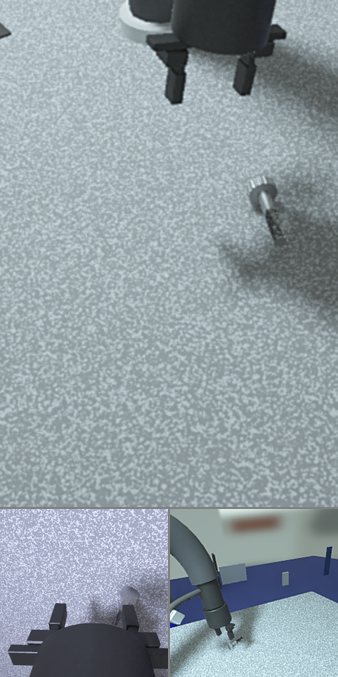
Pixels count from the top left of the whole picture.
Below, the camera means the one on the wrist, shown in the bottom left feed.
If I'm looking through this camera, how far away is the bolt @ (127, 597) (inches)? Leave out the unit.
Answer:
8.3
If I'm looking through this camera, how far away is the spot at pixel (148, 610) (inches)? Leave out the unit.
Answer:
9.5
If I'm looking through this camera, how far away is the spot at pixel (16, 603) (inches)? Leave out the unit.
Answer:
11.7
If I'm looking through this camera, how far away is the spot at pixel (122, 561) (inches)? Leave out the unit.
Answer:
8.3
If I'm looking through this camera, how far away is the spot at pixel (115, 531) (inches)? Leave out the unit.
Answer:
7.7
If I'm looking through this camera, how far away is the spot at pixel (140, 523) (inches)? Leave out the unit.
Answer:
7.2
